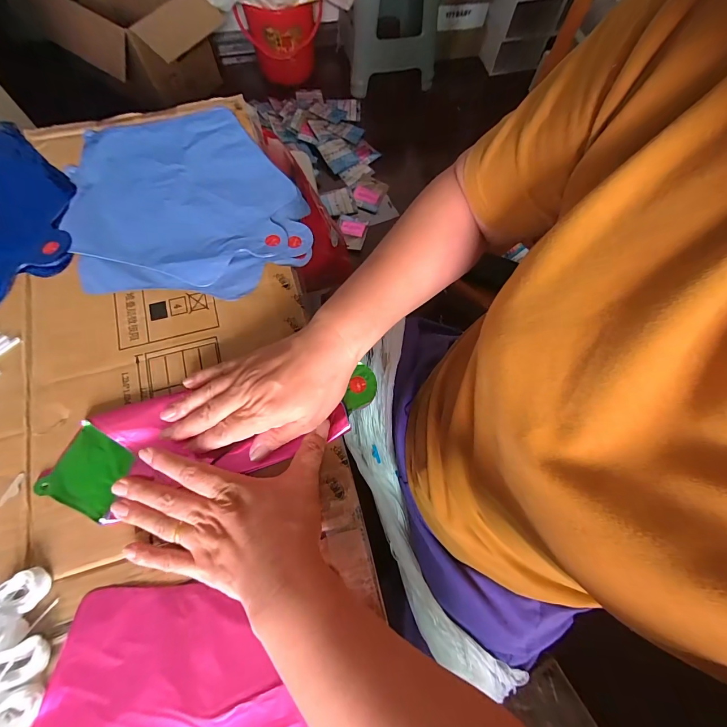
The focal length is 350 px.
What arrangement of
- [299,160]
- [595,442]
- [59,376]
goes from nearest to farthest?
[595,442], [59,376], [299,160]

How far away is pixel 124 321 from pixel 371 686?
34.3 centimetres

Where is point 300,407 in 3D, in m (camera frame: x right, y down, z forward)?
(-0.048, 0.033, 0.265)

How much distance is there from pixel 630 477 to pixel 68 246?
49.0 cm

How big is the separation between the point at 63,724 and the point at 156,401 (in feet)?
0.723

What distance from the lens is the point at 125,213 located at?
37.8cm

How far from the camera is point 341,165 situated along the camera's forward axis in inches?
57.35

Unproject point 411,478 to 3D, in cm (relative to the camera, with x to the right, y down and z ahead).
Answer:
(5.8, 14.0, 42.6)

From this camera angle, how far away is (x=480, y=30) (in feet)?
5.738

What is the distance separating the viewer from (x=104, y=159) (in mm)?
396

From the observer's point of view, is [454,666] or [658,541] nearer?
[658,541]

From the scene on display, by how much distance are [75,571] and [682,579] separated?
1.230 ft

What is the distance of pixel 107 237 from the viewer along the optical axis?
36.2cm

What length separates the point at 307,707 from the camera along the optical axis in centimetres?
18.3

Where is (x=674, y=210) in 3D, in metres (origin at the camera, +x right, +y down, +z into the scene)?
(0.132, -0.065, 0.148)

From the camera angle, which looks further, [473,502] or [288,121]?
[288,121]

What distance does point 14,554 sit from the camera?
26.6 centimetres

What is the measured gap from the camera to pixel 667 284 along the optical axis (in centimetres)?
14.9

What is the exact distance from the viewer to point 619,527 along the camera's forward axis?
164 millimetres

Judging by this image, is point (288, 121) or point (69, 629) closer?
point (69, 629)

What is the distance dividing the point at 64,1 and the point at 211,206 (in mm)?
1556

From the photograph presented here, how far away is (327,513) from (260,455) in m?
0.073

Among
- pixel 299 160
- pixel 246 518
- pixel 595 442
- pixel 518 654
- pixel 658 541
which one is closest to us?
pixel 658 541
